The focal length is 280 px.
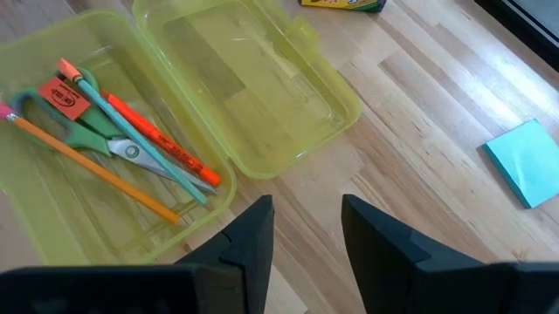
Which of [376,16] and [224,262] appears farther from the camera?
[376,16]

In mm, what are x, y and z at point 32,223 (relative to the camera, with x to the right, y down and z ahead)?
(-202, 53, 224)

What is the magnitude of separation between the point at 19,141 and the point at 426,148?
0.380 meters

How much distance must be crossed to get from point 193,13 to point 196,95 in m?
0.103

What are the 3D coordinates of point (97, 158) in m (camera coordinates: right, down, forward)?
(-0.165, 0.001, 0.248)

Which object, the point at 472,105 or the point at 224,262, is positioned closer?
the point at 224,262

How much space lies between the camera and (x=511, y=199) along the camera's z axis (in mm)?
286

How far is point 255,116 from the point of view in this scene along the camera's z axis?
279mm

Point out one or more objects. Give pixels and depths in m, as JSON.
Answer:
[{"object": "orange pencil", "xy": [96, 170], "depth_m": 0.236}, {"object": "red eraser", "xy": [63, 96], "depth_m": 0.244}, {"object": "teal pen", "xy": [144, 143], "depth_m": 0.242}]

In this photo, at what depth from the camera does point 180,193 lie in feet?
0.806

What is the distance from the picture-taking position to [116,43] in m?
0.285

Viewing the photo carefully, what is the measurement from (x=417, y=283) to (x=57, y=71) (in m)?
0.325

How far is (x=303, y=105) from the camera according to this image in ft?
0.951

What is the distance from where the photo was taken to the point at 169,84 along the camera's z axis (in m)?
0.278

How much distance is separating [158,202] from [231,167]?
0.227 feet

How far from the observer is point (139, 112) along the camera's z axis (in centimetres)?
26.5

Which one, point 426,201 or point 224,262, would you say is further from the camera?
point 426,201

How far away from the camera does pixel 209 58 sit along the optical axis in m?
0.293
